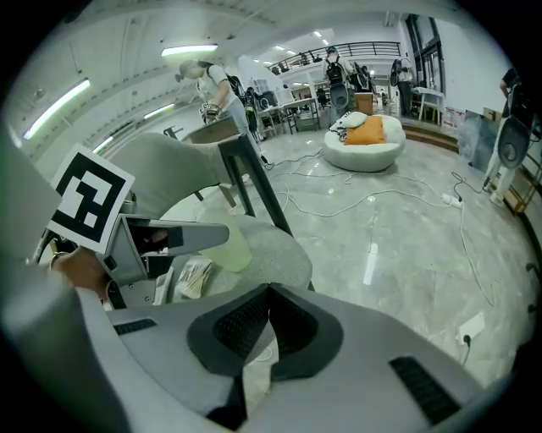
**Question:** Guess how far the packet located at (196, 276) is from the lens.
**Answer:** 8.7 in

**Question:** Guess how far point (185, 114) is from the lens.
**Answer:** 151.3 in

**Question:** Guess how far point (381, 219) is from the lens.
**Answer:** 26.1 in

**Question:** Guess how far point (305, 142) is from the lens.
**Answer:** 83.2 in

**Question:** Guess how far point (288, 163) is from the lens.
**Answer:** 63.2 in

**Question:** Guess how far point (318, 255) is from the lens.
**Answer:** 25.9 in

